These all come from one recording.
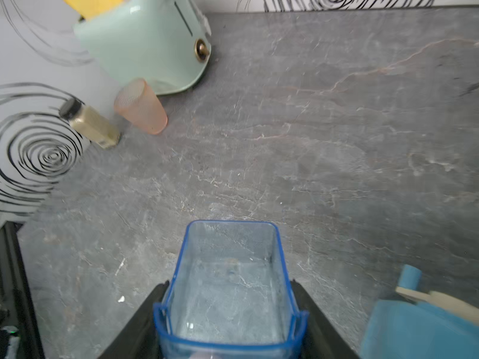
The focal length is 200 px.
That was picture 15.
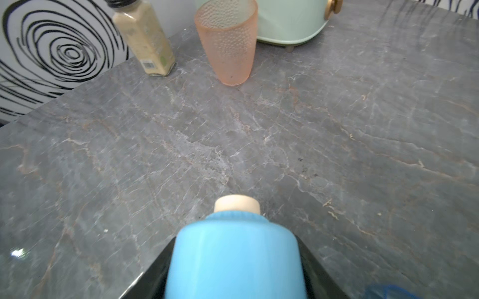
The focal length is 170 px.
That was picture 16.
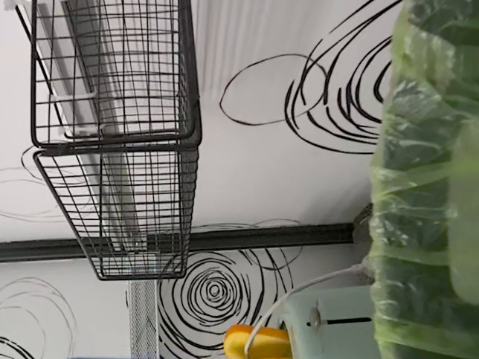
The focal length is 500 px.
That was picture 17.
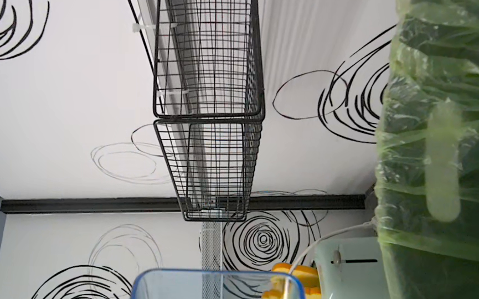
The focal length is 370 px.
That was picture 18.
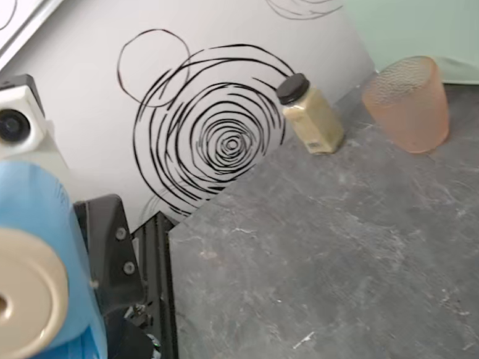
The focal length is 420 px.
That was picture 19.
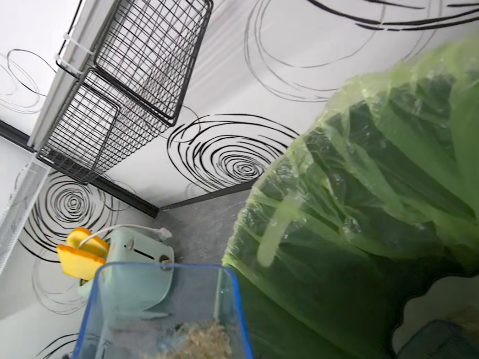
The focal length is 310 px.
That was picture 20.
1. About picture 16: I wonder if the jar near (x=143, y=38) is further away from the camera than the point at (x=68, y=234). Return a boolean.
True
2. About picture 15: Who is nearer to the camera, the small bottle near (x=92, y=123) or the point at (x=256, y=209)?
The point at (x=256, y=209).
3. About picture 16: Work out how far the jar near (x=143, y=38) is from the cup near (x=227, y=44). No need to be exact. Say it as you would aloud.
Thirteen centimetres.
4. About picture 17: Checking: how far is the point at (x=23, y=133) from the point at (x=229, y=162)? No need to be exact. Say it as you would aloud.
Twenty-eight centimetres.
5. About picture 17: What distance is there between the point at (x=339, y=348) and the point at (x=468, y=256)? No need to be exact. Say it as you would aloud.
Forty-six centimetres.
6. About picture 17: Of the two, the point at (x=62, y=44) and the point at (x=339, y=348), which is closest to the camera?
The point at (x=62, y=44).
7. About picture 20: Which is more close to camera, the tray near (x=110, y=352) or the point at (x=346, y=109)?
The tray near (x=110, y=352).
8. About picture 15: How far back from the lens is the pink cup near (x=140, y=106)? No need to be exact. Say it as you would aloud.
Thirty-four centimetres.
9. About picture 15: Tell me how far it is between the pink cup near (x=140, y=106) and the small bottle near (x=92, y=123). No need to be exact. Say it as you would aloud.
Thirteen centimetres.
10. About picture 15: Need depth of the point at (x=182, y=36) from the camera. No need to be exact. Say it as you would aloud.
Thirty-five centimetres.
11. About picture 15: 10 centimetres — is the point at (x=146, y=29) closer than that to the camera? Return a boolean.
False
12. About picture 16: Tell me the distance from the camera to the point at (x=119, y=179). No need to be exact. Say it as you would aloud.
Twenty centimetres.
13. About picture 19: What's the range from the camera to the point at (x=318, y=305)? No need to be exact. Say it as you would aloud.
Forty-five centimetres.
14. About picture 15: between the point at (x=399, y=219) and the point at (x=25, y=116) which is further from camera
The point at (x=25, y=116).
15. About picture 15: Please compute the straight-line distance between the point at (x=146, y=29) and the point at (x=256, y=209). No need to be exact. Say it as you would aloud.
Thirty-one centimetres.
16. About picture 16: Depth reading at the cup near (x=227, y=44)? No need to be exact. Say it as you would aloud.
Nineteen centimetres.
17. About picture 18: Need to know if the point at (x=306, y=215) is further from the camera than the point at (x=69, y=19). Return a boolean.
True
